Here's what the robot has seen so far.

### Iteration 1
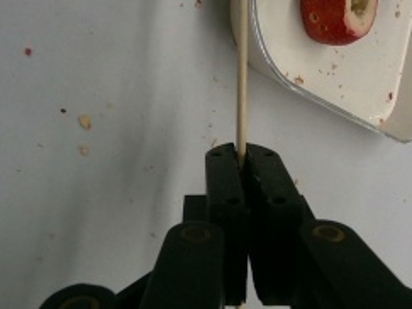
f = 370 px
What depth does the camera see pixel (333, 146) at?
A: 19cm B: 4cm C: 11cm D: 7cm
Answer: A: 19cm
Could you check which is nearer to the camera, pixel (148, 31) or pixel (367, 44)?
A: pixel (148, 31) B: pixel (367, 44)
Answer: A: pixel (148, 31)
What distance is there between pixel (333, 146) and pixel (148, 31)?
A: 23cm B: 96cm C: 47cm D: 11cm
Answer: D: 11cm
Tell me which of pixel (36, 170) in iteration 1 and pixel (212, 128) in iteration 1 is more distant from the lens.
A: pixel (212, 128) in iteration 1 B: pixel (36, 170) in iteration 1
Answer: A: pixel (212, 128) in iteration 1
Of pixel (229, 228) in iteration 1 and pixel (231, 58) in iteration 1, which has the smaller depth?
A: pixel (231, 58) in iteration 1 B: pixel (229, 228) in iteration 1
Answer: B: pixel (229, 228) in iteration 1

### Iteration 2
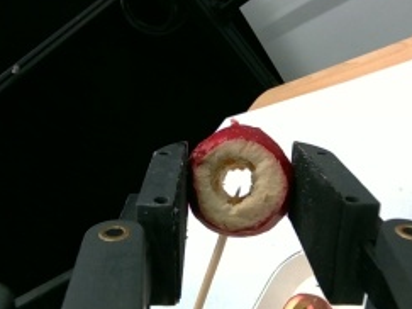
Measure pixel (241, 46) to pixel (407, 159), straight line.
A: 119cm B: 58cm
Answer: A: 119cm
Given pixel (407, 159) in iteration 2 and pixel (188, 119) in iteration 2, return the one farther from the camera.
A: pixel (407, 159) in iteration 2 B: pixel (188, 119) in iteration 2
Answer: B: pixel (188, 119) in iteration 2

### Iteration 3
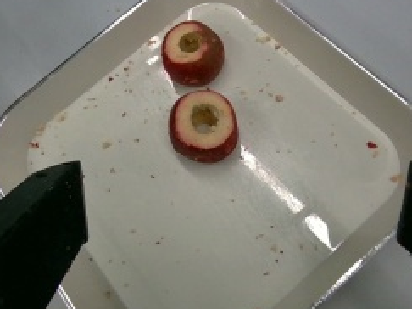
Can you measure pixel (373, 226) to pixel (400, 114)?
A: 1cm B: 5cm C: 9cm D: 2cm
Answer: B: 5cm
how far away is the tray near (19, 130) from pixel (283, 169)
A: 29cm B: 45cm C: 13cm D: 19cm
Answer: C: 13cm
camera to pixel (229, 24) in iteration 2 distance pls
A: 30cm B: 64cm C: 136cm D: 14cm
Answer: C: 136cm
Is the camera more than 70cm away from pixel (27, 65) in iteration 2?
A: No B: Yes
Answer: B: Yes

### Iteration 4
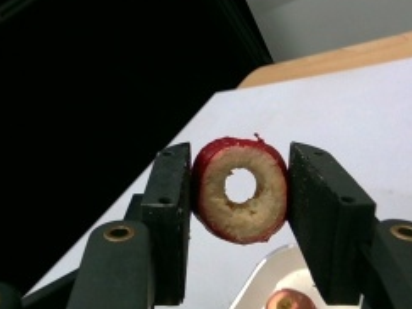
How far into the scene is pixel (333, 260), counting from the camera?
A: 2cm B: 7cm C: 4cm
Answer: B: 7cm
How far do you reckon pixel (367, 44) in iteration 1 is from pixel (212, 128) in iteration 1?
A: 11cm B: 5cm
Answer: A: 11cm

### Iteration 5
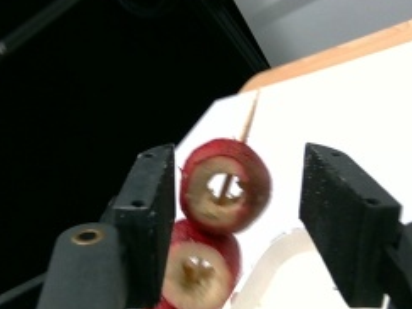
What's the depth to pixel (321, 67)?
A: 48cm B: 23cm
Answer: A: 48cm
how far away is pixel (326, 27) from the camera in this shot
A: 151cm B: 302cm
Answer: A: 151cm
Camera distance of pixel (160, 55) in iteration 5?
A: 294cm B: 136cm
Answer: B: 136cm
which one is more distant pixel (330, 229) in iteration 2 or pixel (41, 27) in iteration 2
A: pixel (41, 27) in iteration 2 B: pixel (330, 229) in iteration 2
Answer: A: pixel (41, 27) in iteration 2
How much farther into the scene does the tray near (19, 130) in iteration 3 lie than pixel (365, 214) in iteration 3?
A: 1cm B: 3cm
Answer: B: 3cm
